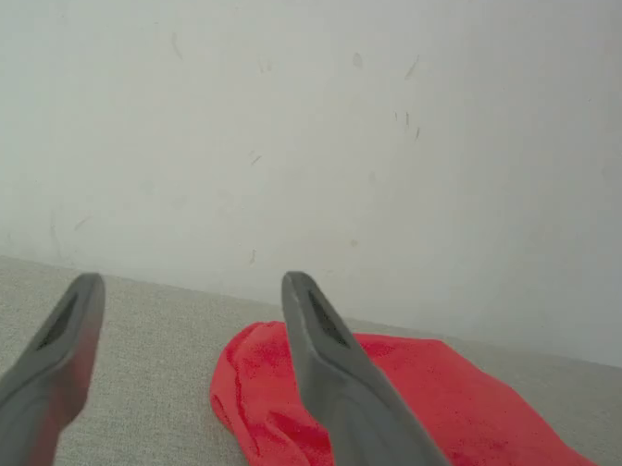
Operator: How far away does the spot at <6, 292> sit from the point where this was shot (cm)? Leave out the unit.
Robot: 34.6
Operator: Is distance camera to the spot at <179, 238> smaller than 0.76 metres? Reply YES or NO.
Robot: YES
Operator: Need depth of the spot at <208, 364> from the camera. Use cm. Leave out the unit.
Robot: 33.9
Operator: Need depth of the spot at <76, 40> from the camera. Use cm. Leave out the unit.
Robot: 43.0
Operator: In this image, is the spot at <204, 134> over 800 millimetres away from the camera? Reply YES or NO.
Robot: NO
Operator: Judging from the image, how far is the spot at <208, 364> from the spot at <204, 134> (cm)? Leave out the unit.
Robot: 27.0
